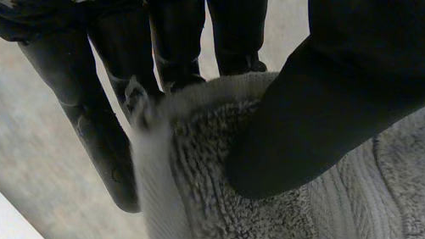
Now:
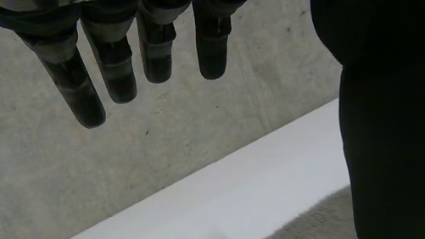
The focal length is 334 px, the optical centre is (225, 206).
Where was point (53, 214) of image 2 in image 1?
[129, 223]
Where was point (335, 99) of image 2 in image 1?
hidden
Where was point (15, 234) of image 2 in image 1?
out of view
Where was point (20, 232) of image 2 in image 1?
out of view
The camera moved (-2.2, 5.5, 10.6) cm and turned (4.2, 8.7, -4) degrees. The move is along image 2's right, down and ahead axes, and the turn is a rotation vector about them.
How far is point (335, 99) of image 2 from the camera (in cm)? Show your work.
Same point in image 1: hidden, so can't triangulate
Depth by eye ≈ 64.9 cm
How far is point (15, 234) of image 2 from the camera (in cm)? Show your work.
Same point in image 1: out of view, so can't triangulate
Depth by eye ≈ 54.5 cm
